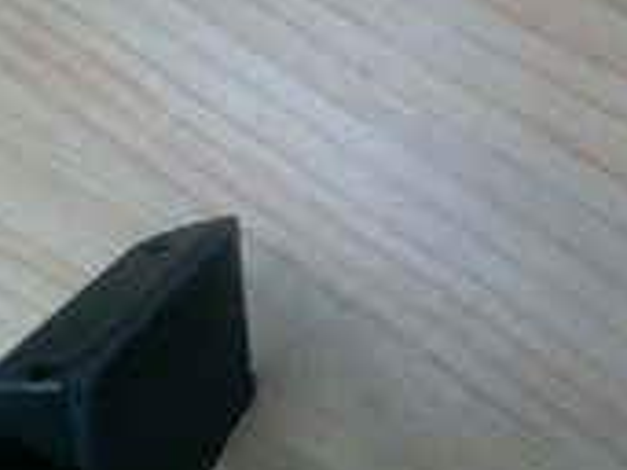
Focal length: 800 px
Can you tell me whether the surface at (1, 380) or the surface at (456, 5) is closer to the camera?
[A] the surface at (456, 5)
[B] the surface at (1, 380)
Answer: [B] the surface at (1, 380)
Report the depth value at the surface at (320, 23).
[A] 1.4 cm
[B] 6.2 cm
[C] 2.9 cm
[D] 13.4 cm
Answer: [D] 13.4 cm
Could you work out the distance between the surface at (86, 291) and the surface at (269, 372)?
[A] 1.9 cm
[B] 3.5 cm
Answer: [B] 3.5 cm
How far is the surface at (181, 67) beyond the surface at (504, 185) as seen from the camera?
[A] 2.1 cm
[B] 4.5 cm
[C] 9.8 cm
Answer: [A] 2.1 cm
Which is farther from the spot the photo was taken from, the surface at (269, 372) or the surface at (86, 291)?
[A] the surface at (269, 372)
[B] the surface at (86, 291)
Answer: [A] the surface at (269, 372)
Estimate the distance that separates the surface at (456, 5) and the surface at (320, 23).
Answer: 2.3 cm
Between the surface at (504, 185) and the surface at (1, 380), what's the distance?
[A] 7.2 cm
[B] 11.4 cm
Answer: [A] 7.2 cm
